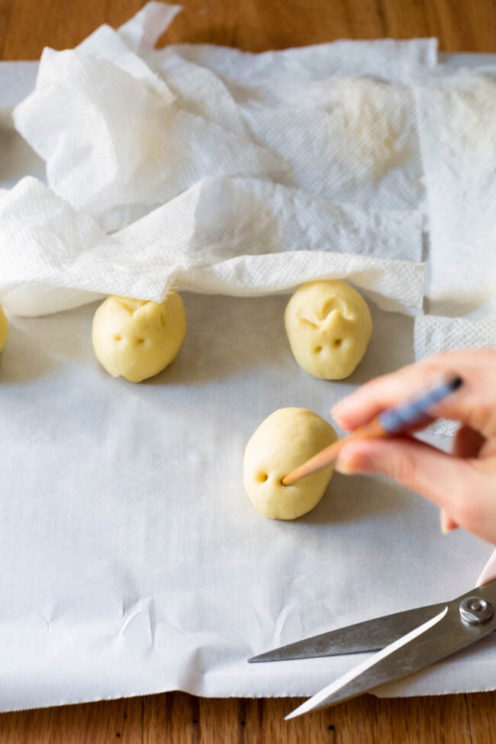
(1) What is the distance between the camera and the scissors blade at (x=353, y=636)? In millimetres, please. Answer in JSON.
Solution: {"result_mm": 615}
(2) To pick up the dough ball at (x=285, y=458), how wide is it across? In millimetres, please. Answer in JSON.
Solution: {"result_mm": 48}
(3) Work out how far the scissors blade at (x=353, y=636) is from the dough ball at (x=285, y=458). In millimetres, please. Answer in JSON.
Solution: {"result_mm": 101}
(4) Okay, and how long is the scissors blade at (x=353, y=636)? In millimetres, please. Answer in JSON.
Solution: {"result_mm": 101}
(5) Depth reading at the dough ball at (x=285, y=458)? In millimetres, please. Answer in JSON.
Solution: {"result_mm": 659}
